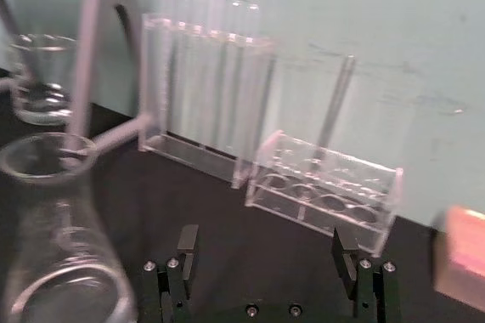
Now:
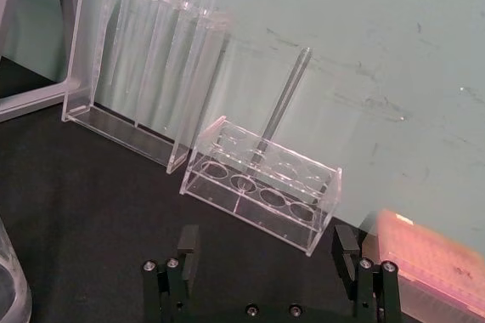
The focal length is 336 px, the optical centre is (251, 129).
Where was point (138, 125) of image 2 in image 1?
[204, 147]
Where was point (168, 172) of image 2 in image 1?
[235, 187]
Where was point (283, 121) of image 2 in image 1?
[336, 128]
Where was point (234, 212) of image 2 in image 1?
[298, 220]
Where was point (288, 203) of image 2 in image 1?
[350, 207]
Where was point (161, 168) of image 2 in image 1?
[228, 184]
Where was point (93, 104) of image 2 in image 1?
[164, 133]
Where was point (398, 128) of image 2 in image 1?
[456, 122]
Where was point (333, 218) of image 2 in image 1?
[398, 217]
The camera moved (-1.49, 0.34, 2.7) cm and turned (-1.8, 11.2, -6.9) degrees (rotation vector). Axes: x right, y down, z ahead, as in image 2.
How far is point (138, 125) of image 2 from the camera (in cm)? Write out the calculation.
Match in image 1: (204, 147)
Lens distortion: small
Corrected for the turn = (204, 147) rotated by (1.8, -11.2, 6.9) degrees = (133, 127)
Shift in x = 133 - 138 = -5 px, too small to triangulate
Estimated depth ~ 45.3 cm
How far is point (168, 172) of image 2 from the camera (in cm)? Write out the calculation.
Match in image 1: (235, 187)
Lens distortion: small
Corrected for the turn = (235, 187) rotated by (1.8, -11.2, 6.9) degrees = (162, 171)
Shift in x = 162 - 168 = -6 px, too small to triangulate
Estimated depth ~ 38.2 cm
